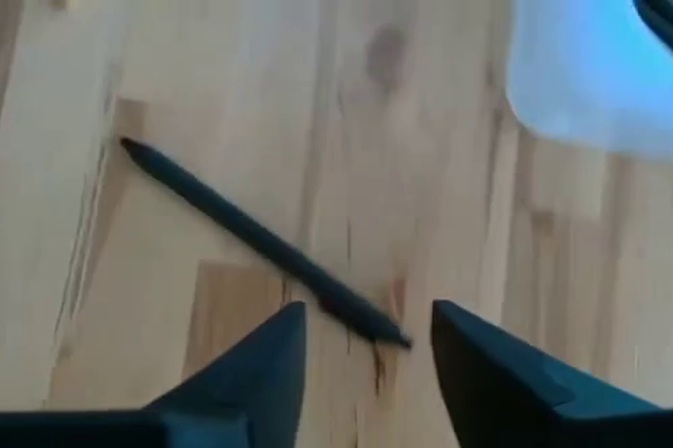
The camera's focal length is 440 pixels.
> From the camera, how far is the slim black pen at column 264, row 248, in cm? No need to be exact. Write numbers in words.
Eighteen centimetres.
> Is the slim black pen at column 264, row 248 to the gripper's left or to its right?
Left.
